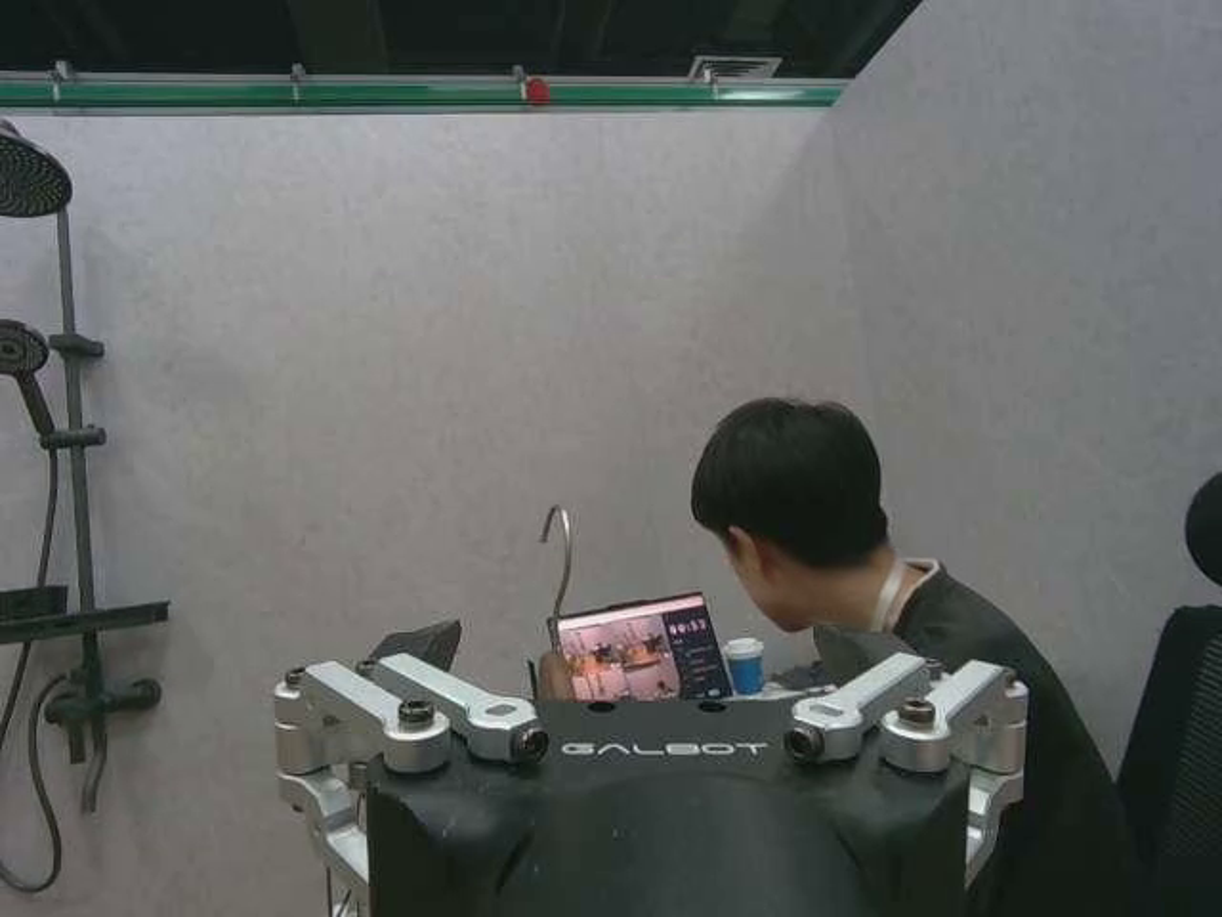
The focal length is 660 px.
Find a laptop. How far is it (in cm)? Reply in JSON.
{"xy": [640, 652], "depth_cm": 121.9}
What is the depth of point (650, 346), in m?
1.496
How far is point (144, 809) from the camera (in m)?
1.159
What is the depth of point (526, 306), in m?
1.441
